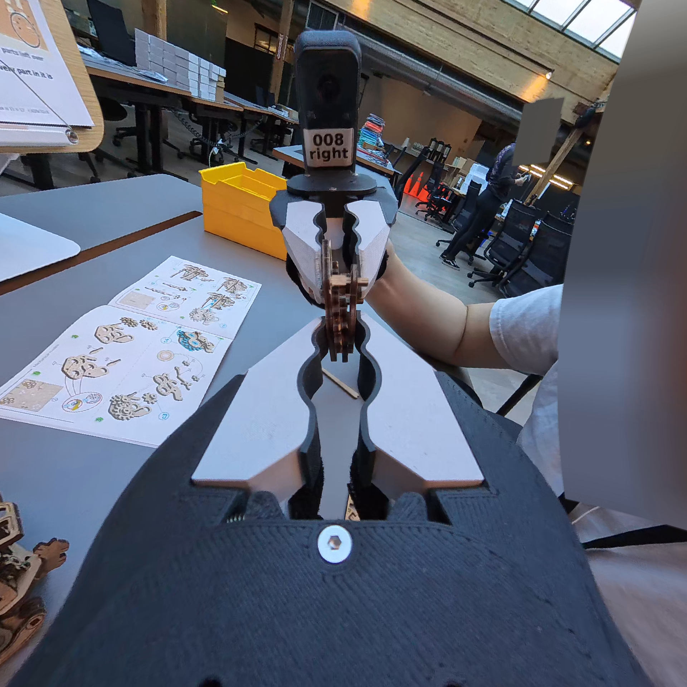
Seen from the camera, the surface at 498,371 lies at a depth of 84.1 in.
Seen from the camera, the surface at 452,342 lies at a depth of 17.2 in.
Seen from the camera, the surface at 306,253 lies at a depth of 6.4 in.
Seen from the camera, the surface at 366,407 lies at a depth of 3.3 in.
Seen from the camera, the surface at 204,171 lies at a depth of 19.5 in.
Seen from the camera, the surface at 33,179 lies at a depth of 72.3 in.
